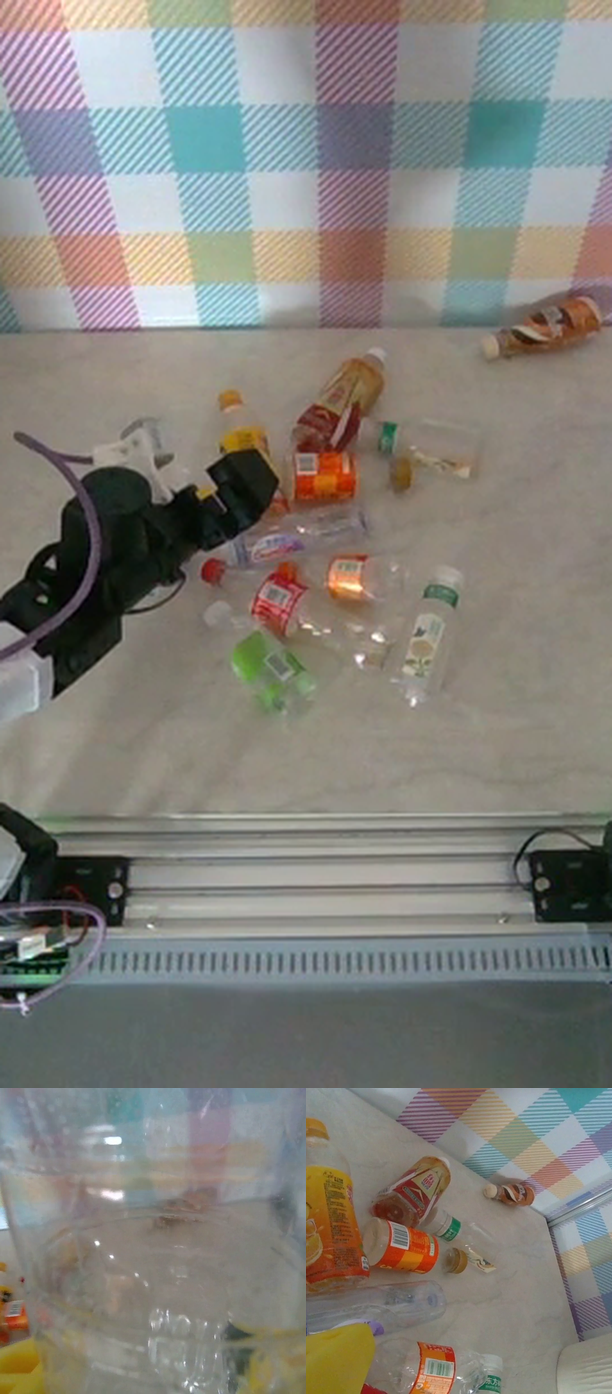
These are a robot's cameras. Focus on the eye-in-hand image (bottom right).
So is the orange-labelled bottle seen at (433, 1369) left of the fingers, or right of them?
left
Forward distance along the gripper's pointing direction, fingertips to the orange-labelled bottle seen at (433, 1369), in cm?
10.6 cm
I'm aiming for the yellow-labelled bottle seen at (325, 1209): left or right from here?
left
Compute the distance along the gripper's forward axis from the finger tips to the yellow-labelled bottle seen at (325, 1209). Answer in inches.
6.6 in
